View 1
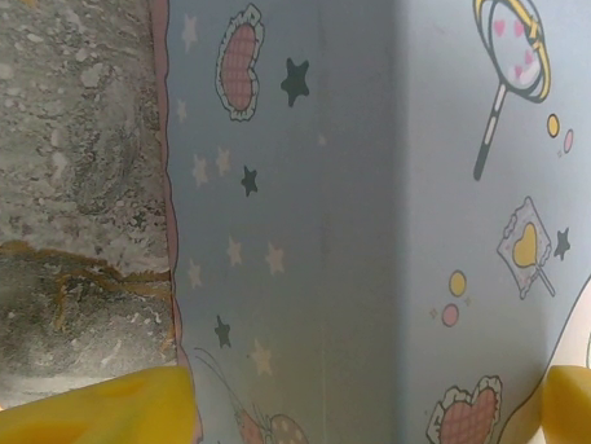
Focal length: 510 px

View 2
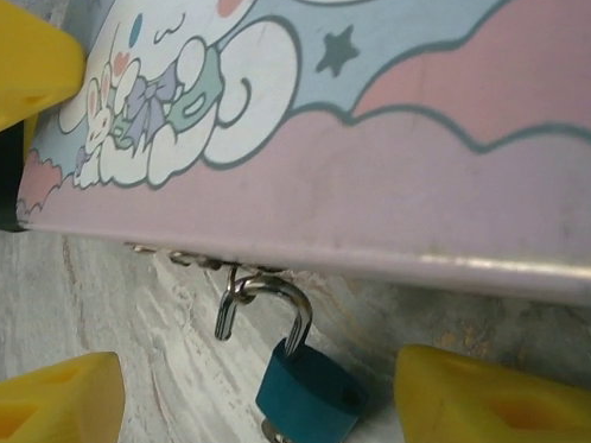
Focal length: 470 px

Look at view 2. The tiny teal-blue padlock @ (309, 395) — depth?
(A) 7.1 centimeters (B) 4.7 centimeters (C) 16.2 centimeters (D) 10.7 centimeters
D
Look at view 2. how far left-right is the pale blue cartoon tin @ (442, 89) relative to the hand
1.5 centimeters right
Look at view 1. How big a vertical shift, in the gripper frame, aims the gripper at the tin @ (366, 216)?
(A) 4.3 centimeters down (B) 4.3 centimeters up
B
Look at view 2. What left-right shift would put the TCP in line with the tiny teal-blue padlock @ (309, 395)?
1.2 centimeters right
